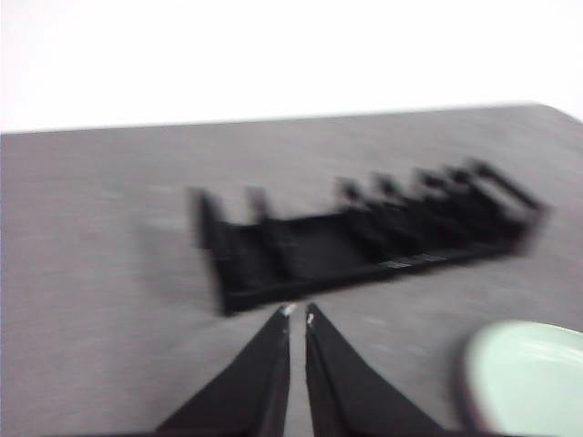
Which is nearest the camera out of point (2, 325) and point (74, 95)?
Answer: point (2, 325)
Please report the distance between the lens and point (334, 387). I need it in inches.
Answer: 3.1
Let me know the depth of point (392, 25). I need it in inches.
Answer: 31.1
How much distance separates the camera from point (466, 145) in inches?
Answer: 32.1
Give me the depth of point (282, 127). I need it in inches.
Answer: 30.7
